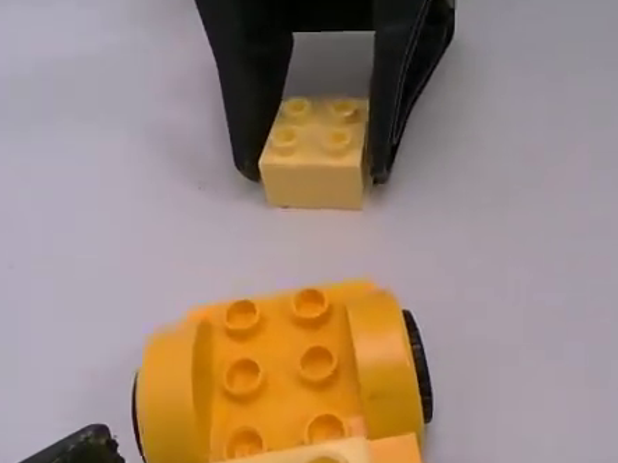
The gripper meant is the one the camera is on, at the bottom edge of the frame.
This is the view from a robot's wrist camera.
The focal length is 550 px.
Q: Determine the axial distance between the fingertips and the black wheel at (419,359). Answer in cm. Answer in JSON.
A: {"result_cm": 2.6}
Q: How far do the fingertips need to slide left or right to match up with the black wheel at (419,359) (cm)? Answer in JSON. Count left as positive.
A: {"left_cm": -0.8}
